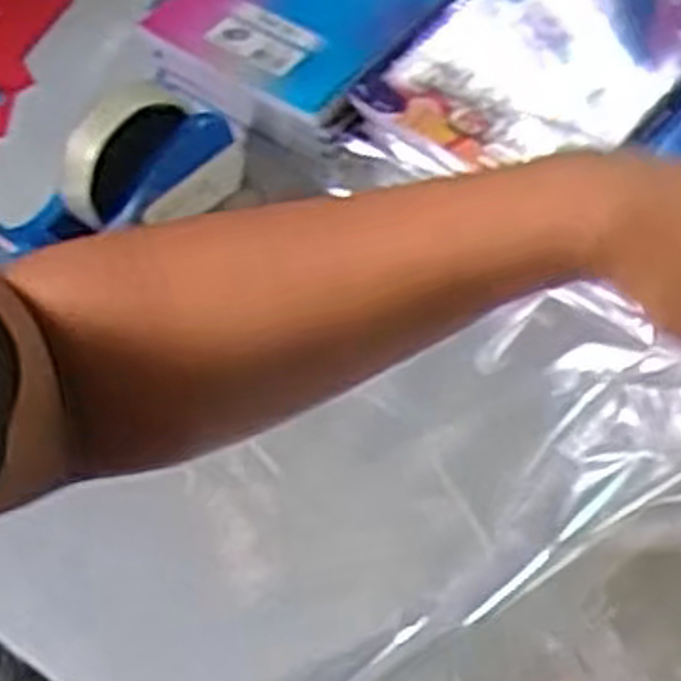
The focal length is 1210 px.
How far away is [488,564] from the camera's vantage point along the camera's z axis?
0.58 meters

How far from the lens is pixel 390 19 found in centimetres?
75.5

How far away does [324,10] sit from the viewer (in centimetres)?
76.2

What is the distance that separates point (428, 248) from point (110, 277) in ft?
0.34

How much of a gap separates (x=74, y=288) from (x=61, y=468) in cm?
7.1

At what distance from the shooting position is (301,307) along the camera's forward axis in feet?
1.26

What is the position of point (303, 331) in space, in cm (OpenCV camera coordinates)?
(-1.1, -0.3, 38.7)

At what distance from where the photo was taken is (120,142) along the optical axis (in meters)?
0.67

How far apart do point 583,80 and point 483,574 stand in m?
0.31

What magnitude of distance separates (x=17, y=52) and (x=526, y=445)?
0.46 meters

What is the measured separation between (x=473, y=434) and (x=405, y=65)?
23.2 cm

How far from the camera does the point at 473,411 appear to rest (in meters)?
0.64

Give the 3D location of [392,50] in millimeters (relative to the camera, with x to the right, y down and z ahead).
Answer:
(32, -178, 733)

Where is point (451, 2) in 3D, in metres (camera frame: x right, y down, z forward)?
(0.069, -0.210, 0.742)

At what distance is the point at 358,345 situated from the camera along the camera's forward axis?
391 mm

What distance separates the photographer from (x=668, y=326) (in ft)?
1.23

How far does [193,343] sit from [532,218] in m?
0.12

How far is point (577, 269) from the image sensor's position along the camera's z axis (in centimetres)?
36.1
